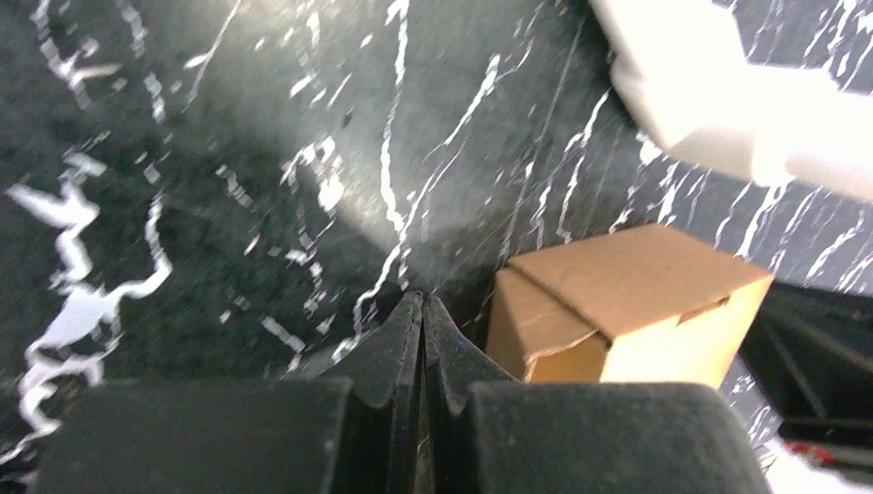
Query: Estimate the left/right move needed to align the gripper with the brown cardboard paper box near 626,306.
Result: right 6.5 centimetres
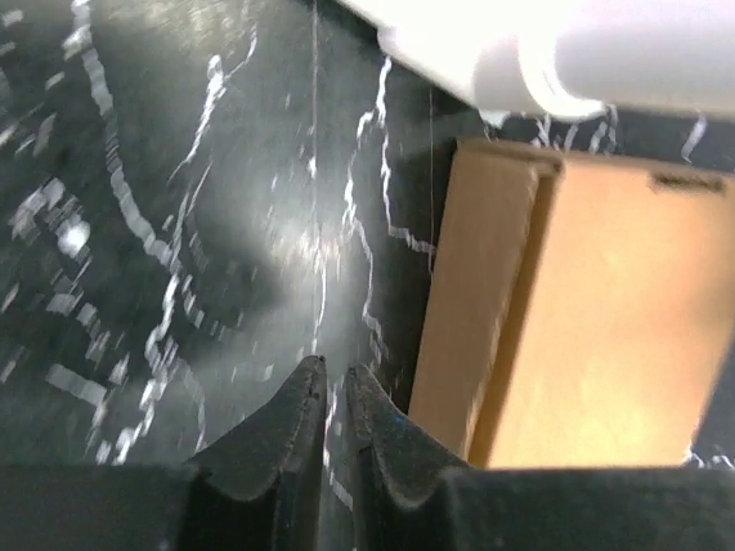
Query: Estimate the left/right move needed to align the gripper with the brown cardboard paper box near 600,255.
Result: right 7.3 centimetres
